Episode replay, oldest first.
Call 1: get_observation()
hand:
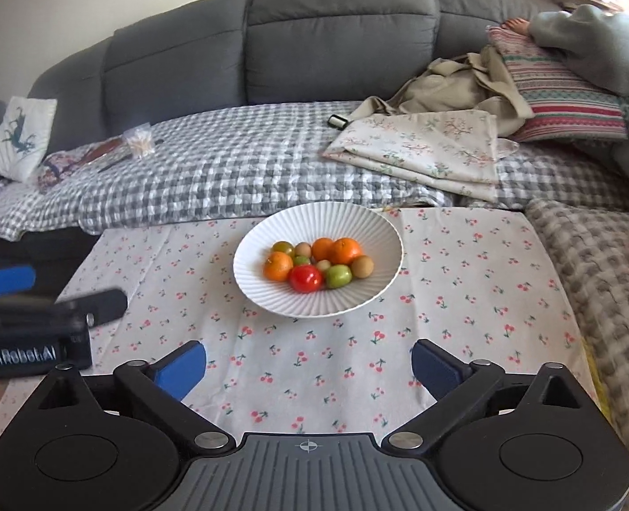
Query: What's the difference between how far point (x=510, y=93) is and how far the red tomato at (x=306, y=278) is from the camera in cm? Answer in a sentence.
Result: Subtracting the depth of the red tomato at (x=306, y=278) from that of point (x=510, y=93) gives 13.4 cm.
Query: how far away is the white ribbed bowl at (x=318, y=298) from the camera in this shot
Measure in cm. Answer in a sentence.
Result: The z-distance from the camera to the white ribbed bowl at (x=318, y=298) is 38.6 cm.
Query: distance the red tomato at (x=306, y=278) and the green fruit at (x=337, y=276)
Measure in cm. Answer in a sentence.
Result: As the crow flies, the red tomato at (x=306, y=278) to the green fruit at (x=337, y=276) is 3.7 cm.
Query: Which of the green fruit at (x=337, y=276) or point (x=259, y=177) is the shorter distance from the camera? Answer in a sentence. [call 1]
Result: Between the green fruit at (x=337, y=276) and point (x=259, y=177), the lens is nearest to the green fruit at (x=337, y=276).
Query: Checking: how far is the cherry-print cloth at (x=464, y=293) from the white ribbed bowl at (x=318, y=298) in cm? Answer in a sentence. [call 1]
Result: The cherry-print cloth at (x=464, y=293) and the white ribbed bowl at (x=318, y=298) sit about 18.0 cm from each other.
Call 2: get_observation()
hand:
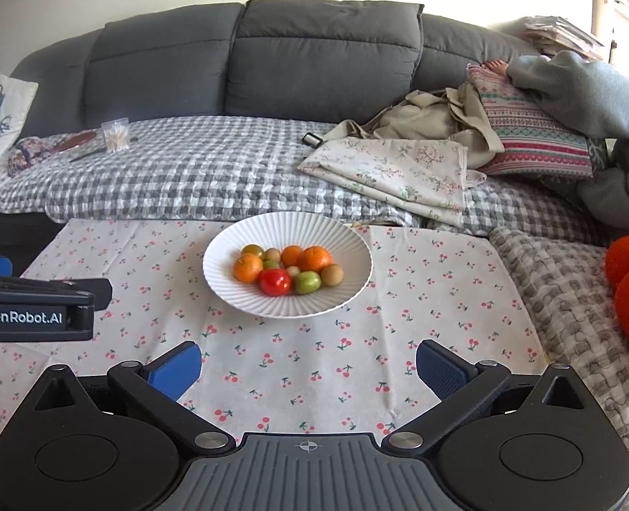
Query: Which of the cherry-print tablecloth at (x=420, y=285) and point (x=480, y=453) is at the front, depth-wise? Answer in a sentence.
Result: Out of the cherry-print tablecloth at (x=420, y=285) and point (x=480, y=453), closest to the camera is point (x=480, y=453).
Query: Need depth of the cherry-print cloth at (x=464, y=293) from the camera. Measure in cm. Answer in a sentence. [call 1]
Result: From the look of it, the cherry-print cloth at (x=464, y=293) is 37.7 cm from the camera.
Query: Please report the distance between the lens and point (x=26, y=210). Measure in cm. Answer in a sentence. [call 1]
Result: The estimated depth of point (x=26, y=210) from the camera is 70.5 cm.
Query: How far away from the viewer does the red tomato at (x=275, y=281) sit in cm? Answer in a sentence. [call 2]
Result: The red tomato at (x=275, y=281) has a depth from the camera of 38.5 cm.
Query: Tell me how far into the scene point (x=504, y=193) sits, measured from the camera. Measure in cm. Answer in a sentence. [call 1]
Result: The distance between the lens and point (x=504, y=193) is 48.4 cm.
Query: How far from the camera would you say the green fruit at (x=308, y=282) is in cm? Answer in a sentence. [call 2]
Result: The camera sees the green fruit at (x=308, y=282) at a depth of 39.2 cm.
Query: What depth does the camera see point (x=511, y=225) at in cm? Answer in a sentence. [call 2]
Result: The photo places point (x=511, y=225) at a depth of 54.1 cm.
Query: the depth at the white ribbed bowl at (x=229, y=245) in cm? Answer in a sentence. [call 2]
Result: From the lens, the white ribbed bowl at (x=229, y=245) is about 44.5 cm away.
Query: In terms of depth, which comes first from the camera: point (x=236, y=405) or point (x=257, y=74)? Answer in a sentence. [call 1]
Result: Of point (x=257, y=74) and point (x=236, y=405), the one nearer the lens is point (x=236, y=405).
